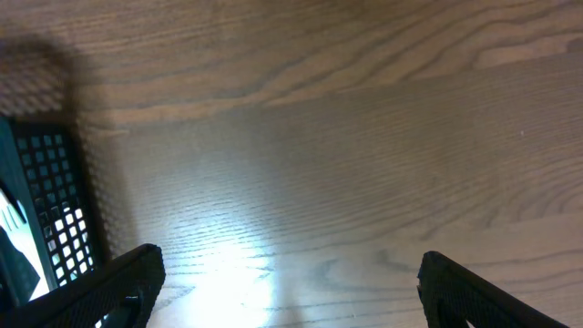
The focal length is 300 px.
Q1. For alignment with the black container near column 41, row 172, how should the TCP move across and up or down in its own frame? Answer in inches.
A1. Left by 8.1 inches; down by 1.5 inches

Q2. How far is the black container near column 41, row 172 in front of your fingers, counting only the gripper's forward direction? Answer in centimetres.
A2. 14.4 centimetres

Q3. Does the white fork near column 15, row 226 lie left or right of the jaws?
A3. Left

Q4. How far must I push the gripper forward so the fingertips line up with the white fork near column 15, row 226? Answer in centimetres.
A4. 16.1 centimetres

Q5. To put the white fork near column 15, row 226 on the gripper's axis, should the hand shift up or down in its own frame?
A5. Down

